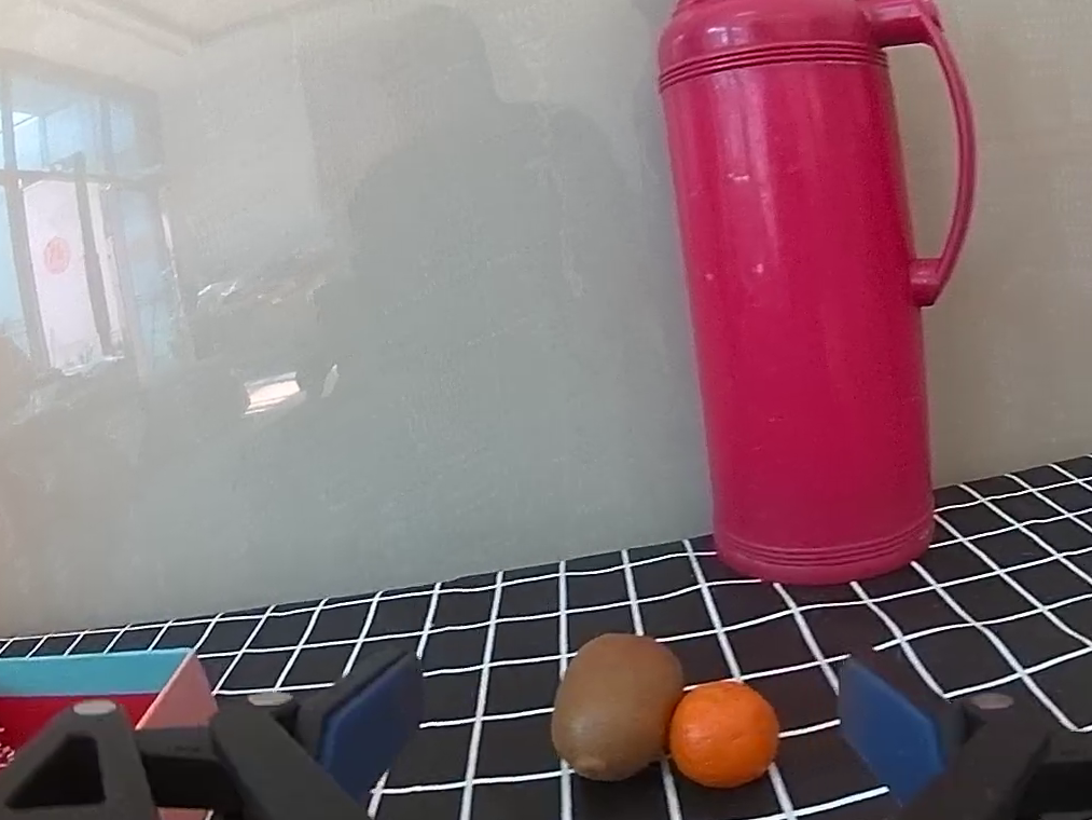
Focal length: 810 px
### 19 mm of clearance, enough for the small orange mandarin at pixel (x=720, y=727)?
no

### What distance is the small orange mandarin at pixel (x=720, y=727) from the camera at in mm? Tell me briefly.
267 mm or so.

